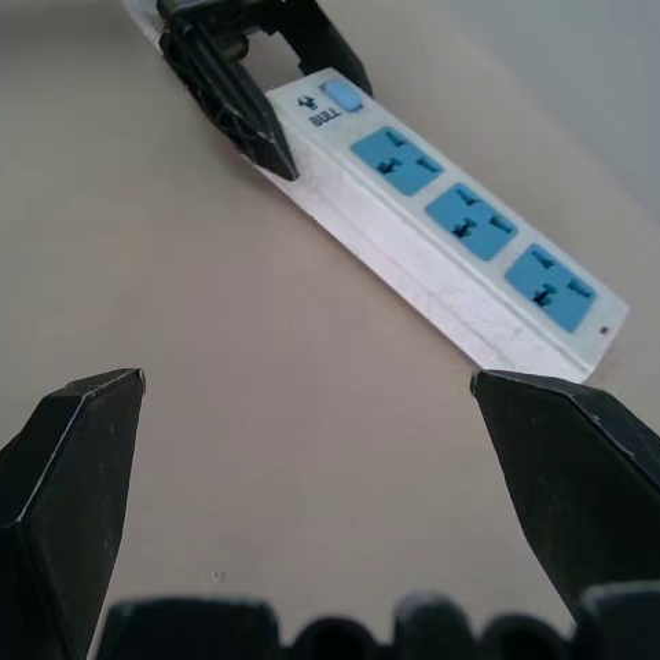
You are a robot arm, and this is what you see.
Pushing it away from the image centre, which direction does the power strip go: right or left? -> right
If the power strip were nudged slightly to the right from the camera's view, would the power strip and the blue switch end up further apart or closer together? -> further apart
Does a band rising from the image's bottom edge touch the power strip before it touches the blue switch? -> yes
